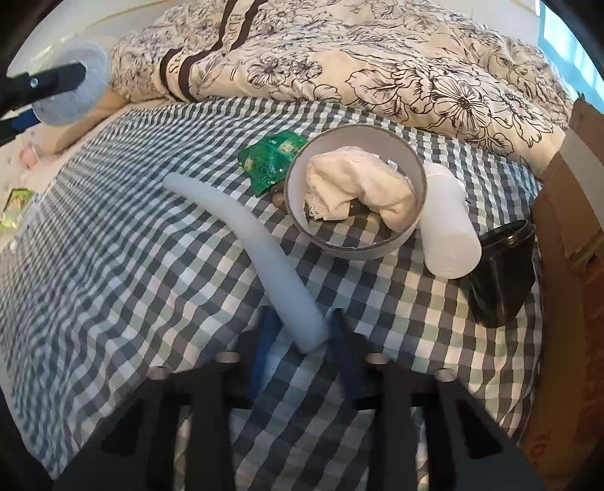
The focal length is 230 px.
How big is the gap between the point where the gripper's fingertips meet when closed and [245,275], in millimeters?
44

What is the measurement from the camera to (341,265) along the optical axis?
144 mm

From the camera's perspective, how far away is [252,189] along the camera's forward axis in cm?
19.2

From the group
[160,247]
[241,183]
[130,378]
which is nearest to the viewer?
[130,378]

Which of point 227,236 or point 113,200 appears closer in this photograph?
point 227,236

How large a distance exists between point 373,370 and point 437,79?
1.087 feet

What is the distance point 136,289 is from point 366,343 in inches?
5.92

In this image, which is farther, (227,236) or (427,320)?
(227,236)

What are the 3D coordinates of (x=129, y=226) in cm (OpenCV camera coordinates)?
(-15.8, -2.5, 17.1)

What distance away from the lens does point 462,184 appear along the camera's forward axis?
0.610 ft

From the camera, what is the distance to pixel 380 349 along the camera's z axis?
4.45 inches

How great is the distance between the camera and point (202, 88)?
1.021 feet

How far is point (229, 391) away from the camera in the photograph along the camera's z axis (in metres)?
0.062

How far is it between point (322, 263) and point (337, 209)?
0.036m

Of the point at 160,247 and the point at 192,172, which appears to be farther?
the point at 192,172

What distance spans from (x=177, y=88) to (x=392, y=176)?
47.6cm

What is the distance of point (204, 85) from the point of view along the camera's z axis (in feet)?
0.997

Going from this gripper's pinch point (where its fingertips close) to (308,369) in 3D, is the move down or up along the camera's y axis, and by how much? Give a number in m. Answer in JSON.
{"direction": "down", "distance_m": 0.021}

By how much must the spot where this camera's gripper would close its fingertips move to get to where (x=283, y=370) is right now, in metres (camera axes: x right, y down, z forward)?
(-0.010, 0.021, -0.023)

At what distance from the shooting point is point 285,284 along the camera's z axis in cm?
11.9

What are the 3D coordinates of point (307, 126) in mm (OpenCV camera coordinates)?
(7, -153, 251)

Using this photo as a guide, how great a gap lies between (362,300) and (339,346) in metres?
0.048

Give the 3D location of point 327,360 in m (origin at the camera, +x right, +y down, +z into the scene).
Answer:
(0.013, 0.054, 0.109)

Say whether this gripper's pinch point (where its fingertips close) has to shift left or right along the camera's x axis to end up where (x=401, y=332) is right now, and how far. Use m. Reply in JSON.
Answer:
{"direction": "right", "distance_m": 0.055}

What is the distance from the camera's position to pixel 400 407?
2.05 inches

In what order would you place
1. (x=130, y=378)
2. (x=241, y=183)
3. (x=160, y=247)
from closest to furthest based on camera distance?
1. (x=130, y=378)
2. (x=160, y=247)
3. (x=241, y=183)

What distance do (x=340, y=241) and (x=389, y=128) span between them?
0.186 meters
